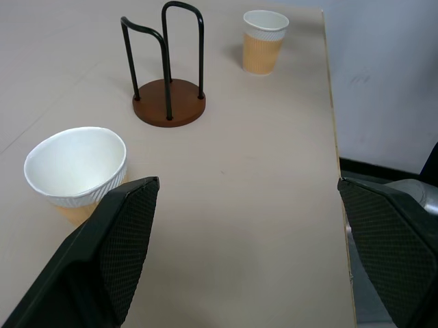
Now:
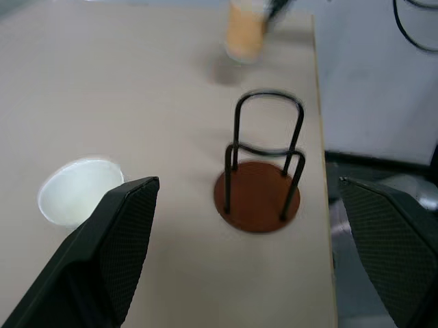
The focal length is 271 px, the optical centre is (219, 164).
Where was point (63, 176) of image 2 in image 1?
[55, 143]
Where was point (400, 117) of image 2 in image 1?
[401, 123]
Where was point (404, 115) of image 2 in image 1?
[405, 122]
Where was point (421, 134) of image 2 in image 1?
[420, 142]
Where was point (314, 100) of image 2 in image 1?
[326, 92]
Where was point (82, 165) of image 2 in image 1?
[77, 132]
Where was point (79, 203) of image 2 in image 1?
[71, 176]
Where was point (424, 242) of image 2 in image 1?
on the gripper
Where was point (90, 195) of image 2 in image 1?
[84, 167]
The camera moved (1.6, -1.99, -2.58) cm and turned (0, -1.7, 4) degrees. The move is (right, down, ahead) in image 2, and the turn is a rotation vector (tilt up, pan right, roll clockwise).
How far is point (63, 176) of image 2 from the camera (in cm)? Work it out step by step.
Same point in image 1: (55, 143)
Lens distortion: small
With the camera's turn undone = (55, 143) rotated by (0, 1.7, -4) degrees = (65, 154)
Shift in y = 154 - 176 = -22 px
Pixels from centre = 154 - 164 = -10 px
Depth = (focal length * move down - pixels from centre * move ahead) / shift = (271 * (-1.99) - (-10) * (-2.58)) / (-22) = (-539.29 - 25.8) / (-22) = -565.09 / (-22) = 25.7 cm
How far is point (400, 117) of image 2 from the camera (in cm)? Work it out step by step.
Same point in image 1: (401, 123)
Lens distortion: small
With the camera's turn undone = (401, 123) rotated by (0, 1.7, -4) degrees = (409, 109)
Shift in x = 409 - 400 = 9 px, too small to triangulate
Estimated depth ~ 92.3 cm
